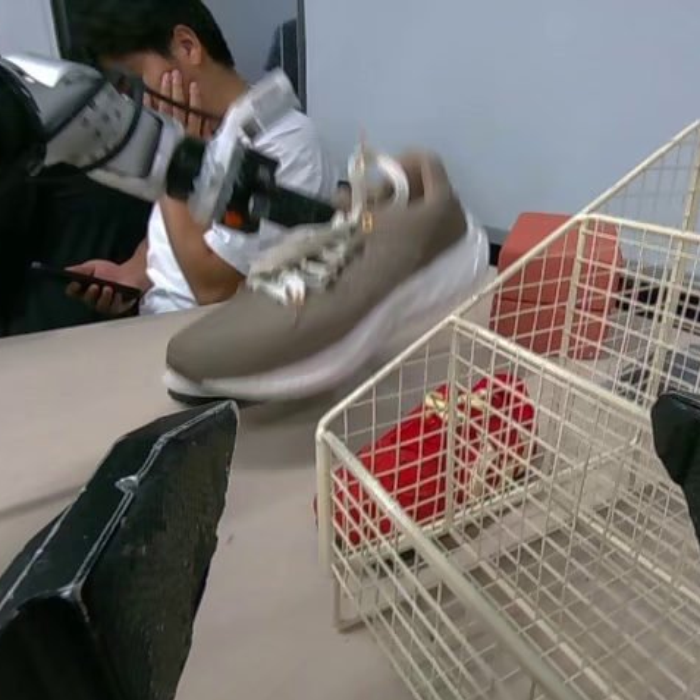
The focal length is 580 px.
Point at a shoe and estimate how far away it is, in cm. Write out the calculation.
Position in the image: (352, 285)
Edge pixels: (277, 249), (379, 350)
Apparent size = sqrt((379 - 277)^2 + (350 - 249)^2) = 144 px
True size: about 9.0 cm
Distance = focal length * true size / apparent size = 580 * 9.0 / 144 = 36.2 cm
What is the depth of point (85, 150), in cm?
34.3
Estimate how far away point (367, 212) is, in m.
0.370
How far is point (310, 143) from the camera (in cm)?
89.6
